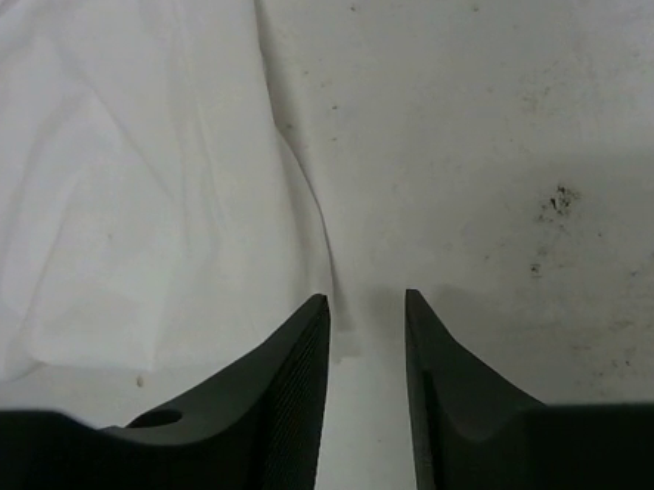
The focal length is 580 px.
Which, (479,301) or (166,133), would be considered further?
(166,133)

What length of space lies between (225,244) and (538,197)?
0.371ft

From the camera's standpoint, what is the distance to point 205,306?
0.728 feet

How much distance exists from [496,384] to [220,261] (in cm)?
14.1

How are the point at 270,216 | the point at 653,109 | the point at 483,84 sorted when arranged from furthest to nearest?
the point at 270,216 → the point at 483,84 → the point at 653,109

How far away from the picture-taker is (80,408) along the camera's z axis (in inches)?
11.75

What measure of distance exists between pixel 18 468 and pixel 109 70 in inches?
8.73

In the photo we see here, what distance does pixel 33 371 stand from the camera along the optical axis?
1.055 feet

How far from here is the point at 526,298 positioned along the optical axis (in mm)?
145

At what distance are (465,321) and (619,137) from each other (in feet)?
0.20

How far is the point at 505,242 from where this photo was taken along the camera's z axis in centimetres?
14.5

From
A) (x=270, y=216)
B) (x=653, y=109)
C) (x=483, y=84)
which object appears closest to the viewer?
(x=653, y=109)

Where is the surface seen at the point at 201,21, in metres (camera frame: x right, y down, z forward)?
(-0.041, -0.074, 0.195)

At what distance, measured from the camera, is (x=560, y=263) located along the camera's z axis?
13.7 centimetres

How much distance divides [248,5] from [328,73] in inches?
1.47

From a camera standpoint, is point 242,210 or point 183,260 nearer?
point 242,210

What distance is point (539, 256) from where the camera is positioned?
0.460 feet

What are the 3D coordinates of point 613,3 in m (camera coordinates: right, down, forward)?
(0.062, -0.053, 0.119)

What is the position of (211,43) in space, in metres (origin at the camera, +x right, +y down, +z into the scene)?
(-0.038, -0.067, 0.194)

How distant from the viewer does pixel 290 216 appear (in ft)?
0.62

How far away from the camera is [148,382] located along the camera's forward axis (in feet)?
0.84

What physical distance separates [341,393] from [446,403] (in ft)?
0.37

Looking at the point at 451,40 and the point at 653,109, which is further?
the point at 451,40
